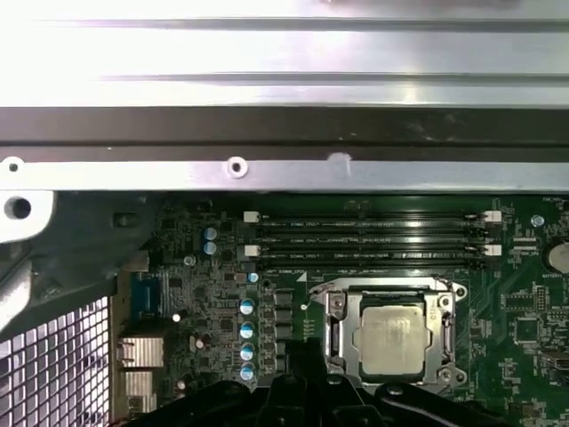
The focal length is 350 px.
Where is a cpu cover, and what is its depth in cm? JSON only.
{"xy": [442, 338], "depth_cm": 22.2}
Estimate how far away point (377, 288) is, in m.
0.225
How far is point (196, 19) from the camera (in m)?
0.246
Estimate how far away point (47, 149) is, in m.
0.078
